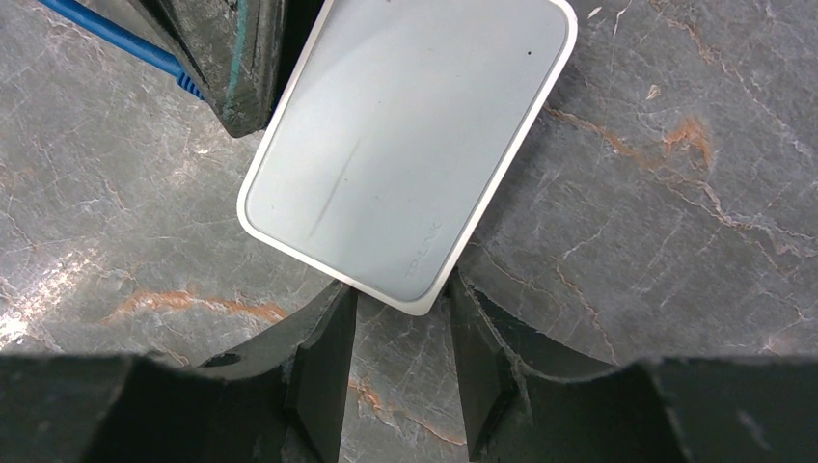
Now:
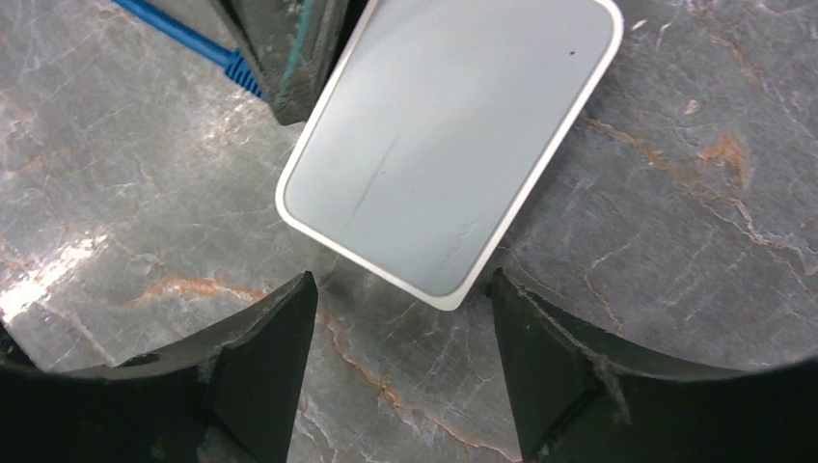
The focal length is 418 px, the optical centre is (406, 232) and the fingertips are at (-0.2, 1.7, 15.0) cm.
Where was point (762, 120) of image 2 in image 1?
[723, 101]
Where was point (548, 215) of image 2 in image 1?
[517, 208]
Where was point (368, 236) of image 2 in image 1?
[333, 244]
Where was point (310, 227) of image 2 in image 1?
[273, 237]
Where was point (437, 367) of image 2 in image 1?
[415, 367]
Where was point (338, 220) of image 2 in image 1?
[301, 229]
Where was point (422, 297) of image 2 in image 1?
[391, 303]
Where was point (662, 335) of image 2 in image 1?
[638, 322]
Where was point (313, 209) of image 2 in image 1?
[275, 220]
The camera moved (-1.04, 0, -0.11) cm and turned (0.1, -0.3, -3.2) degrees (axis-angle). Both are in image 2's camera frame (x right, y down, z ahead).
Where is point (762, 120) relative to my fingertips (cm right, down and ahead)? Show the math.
Same point in image 1: (723, 101)
Lens distortion: small
Corrected for the turn = (723, 101) rotated by (-0.1, 0.3, 3.2) degrees = (733, 119)
Shift in x = 733 - 762 = -29 px
Pixels from centre = 733 - 406 = 327 px
Depth = (focal length · move right - pixels from centre · move ahead) / shift = (418 · (-1.04) - 327 · (-0.11)) / (-29) = (-434.72 - (-35.97)) / (-29) = -398.75 / (-29) = 13.8 cm
Right of the camera ≈ 11.9 cm
Down from the camera ≈ -3.8 cm
Offset = (right, down, depth) - fingertips = (11.9, -3.8, 13.8) - (-0.2, 1.7, 15.0) = (12.1, -5.5, -1.2) cm
Between the fingers? no
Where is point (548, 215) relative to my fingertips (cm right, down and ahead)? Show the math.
Same point in image 1: (517, 208)
Lens distortion: small
Corrected for the turn = (517, 208) rotated by (-0.1, 0.3, 3.2) degrees = (520, 215)
Shift in x = 520 - 548 = -28 px
Pixels from centre = 520 - 406 = 114 px
Depth = (focal length · move right - pixels from centre · move ahead) / shift = (418 · (-1.04) - 114 · (-0.11)) / (-28) = (-434.72 - (-12.54)) / (-28) = -422.18 / (-28) = 15.1 cm
Right of the camera = (x - centre x) · depth / focal length = (548 - 406) · 15.1 / 418 = 5.1 cm
Down from the camera = (y - centre y) · depth / focal length = (215 - 232) · 15.1 / 418 = -0.6 cm
Offset = (right, down, depth) - fingertips = (5.1, -0.6, 15.1) - (-0.2, 1.7, 15.0) = (5.3, -2.3, 0.1) cm
Between the fingers? no
